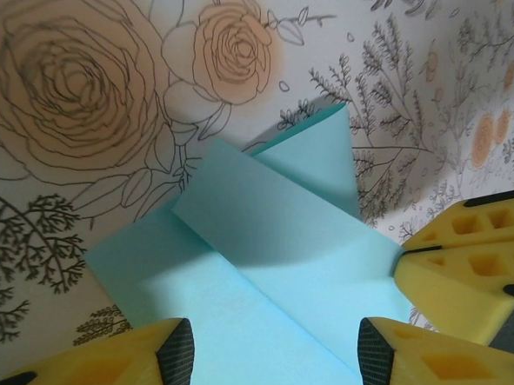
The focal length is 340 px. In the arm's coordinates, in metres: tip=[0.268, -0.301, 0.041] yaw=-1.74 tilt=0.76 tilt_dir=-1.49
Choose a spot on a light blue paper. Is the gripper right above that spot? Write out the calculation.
Light blue paper: at (319, 262)
Going straight down, the gripper lands at: (223, 298)
Offset right in the picture ~ 0.030 m
Offset up in the picture ~ 0.008 m
Picture right, in the arm's axes = (cos(yaw), sin(yaw)) = (cos(-1.74), sin(-1.74)) = (-0.168, -0.986)
Picture up, in the arm's axes = (-sin(yaw), cos(yaw)) = (0.986, -0.168)
Move = offset right * picture right + offset up * picture up = 0.030 * (-0.168, -0.986) + 0.008 * (0.986, -0.168) = (0.003, -0.031) m
Goal = tip + move = (0.268, -0.301) + (0.003, -0.031) = (0.271, -0.332) m
Length of the move = sqrt(0.003**2 + (-0.031)**2) = 0.031 m
Lined up (within 0.02 m)? 0.031 >= 0.02, so no
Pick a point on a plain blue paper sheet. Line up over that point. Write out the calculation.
Plain blue paper sheet: at (275, 302)
Going straight down, the gripper lands at: (223, 298)
Offset right in the picture ~ 0.018 m
Offset up in the picture ~ -0.007 m
Picture right, in the arm's axes = (cos(yaw), sin(yaw)) = (cos(-1.74), sin(-1.74)) = (-0.168, -0.986)
Picture up, in the arm's axes = (-sin(yaw), cos(yaw)) = (0.986, -0.168)
Move = offset right * picture right + offset up * picture up = 0.018 * (-0.168, -0.986) + (-0.007) * (0.986, -0.168) = (-0.010, -0.017) m
Goal = tip + move = (0.268, -0.301) + (-0.010, -0.017) = (0.258, -0.318) m
Length of the move = sqrt((-0.010)**2 + (-0.017)**2) = 0.01972 m
Lined up already (within 0.02 m)? 0.01972 < 0.02, so yes
